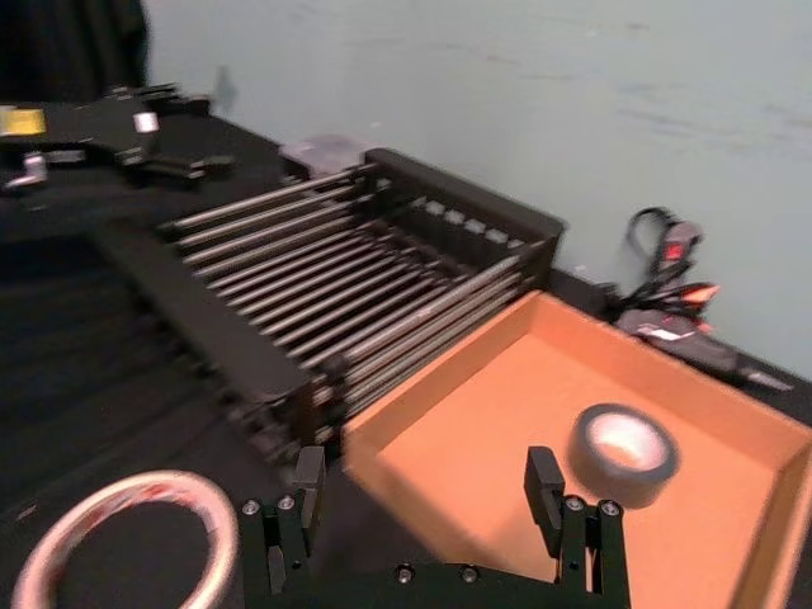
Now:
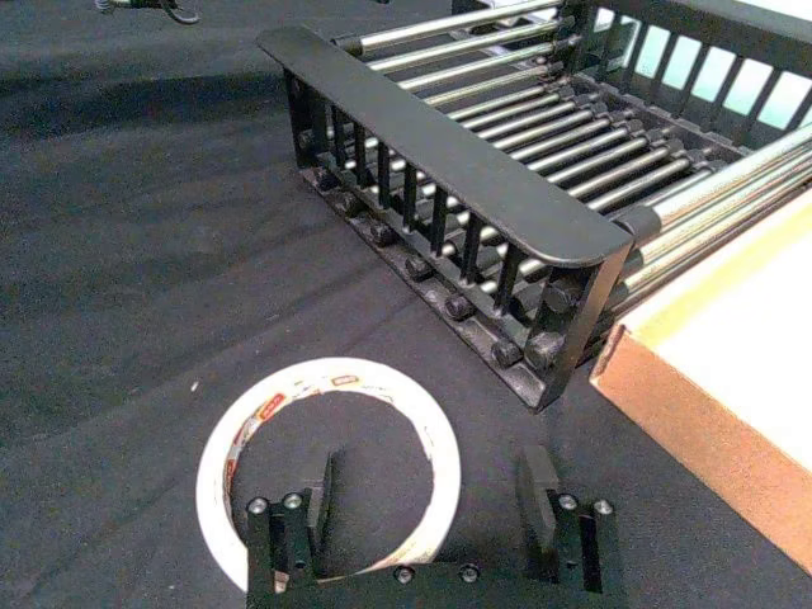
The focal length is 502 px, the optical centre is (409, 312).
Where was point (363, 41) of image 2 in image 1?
[178, 223]
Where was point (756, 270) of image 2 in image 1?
[480, 369]
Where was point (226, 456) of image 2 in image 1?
[48, 563]
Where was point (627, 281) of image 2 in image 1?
[346, 397]
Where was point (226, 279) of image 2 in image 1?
[67, 418]
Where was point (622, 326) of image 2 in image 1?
[345, 429]
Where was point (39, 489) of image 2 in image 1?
out of view
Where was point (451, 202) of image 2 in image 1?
hidden
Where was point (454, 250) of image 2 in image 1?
hidden
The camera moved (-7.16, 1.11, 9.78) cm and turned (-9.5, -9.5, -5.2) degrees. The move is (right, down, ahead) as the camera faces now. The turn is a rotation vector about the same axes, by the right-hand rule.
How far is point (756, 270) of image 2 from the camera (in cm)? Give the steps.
Same point in image 1: (480, 369)
Lens distortion: small
Corrected for the turn = (480, 369) rotated by (9.5, 9.5, 5.2) degrees = (565, 296)
Parallax in x = 565 - 756 = -191 px
Pixels from centre = 565 - 409 = 156 px
Depth = (focal length · move right - pixels from centre · move ahead) / parallax = (502 · (-7.16) - 156 · 9.78) / (-191) = (-3594.32 - 1525.68) / (-191) = -5120 / (-191) = 26.8 cm
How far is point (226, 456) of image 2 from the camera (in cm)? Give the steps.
Same point in image 1: (48, 563)
Lens distortion: small
Corrected for the turn = (48, 563) rotated by (9.5, 9.5, 5.2) degrees = (163, 424)
Parallax in x = 163 - 226 = -63 px
Pixels from centre = 163 - 409 = -246 px
Depth = (focal length · move right - pixels from centre · move ahead) / parallax = (502 · (-7.16) - (-246) · 9.78) / (-63) = (-3594.32 - (-2405.88)) / (-63) = -1188.44 / (-63) = 18.9 cm
